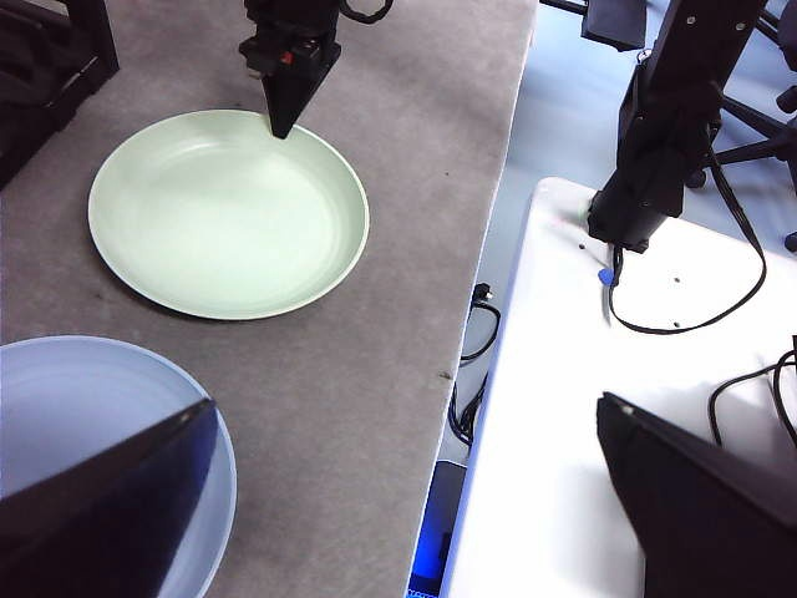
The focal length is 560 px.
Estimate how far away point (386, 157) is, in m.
0.524
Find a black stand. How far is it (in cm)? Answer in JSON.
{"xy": [648, 150], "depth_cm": 44.2}
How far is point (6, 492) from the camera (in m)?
0.317
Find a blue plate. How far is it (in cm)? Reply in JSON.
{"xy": [76, 411], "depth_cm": 34.6}
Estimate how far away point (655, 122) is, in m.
0.421
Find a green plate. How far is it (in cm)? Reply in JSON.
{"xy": [224, 212], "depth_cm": 45.1}
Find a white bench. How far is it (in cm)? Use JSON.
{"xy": [548, 411], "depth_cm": 42.7}
